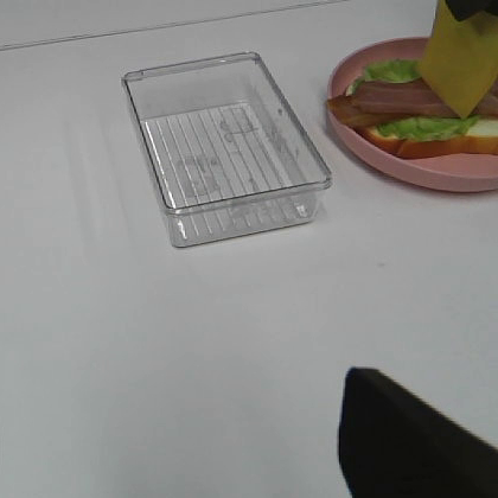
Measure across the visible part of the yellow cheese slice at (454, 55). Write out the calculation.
Physical span ≈ 6.5 cm
Edges: (427, 44), (497, 74)
Apparent span = √((497 - 427)² + (74 - 44)²) = 76 px
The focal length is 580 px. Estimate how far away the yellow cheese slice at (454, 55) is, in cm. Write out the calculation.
Distance from the camera = focal length × physical span / apparent span = 580 × 6.5 / 76 = 49.6 cm
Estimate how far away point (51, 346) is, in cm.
41.5
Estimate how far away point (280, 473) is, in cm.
35.2
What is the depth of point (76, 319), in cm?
42.9
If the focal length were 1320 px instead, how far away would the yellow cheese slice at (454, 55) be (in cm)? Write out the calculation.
Distance from the camera = focal length × physical span / apparent span = 1320 × 6.5 / 76 = 112.9 cm
